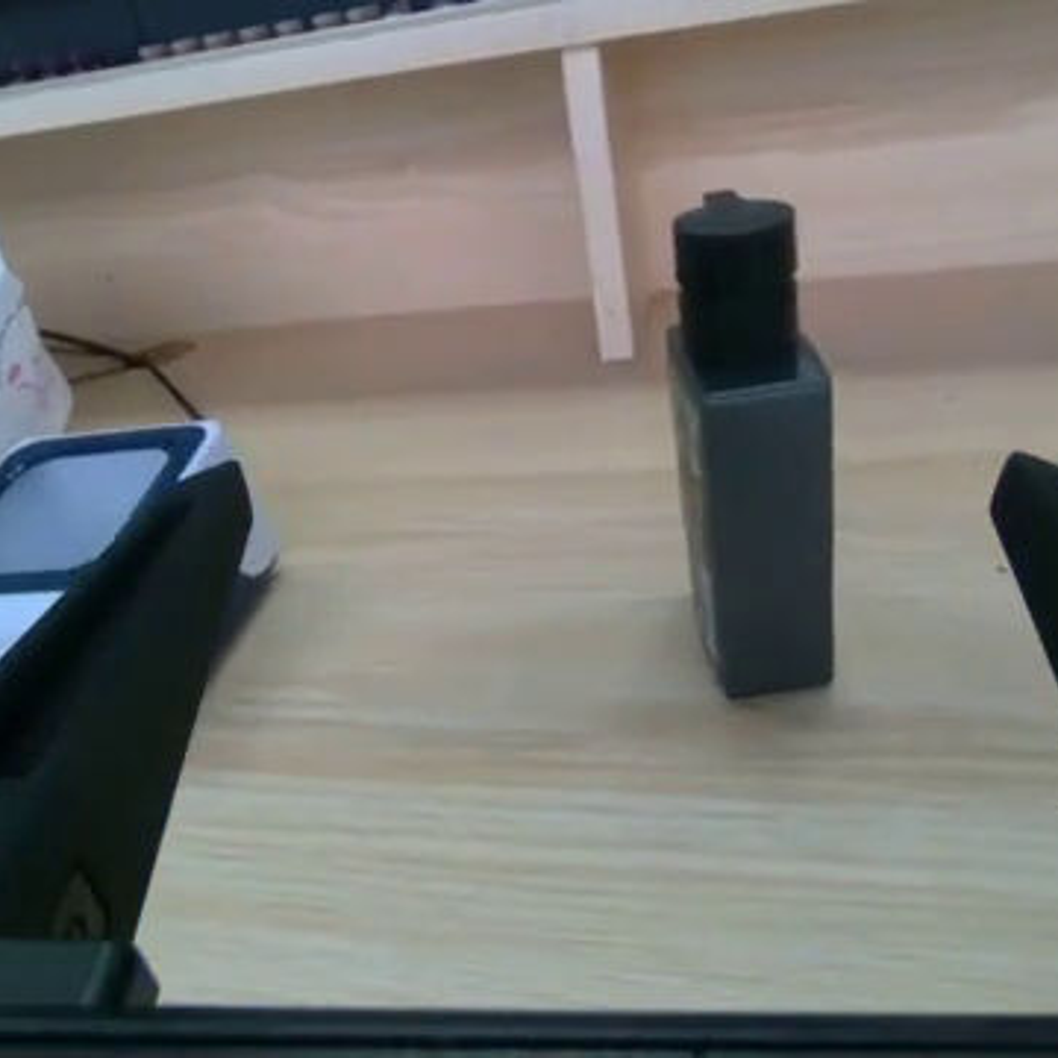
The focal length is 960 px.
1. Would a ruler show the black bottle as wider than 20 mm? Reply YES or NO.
YES
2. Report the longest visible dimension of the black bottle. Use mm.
139 mm
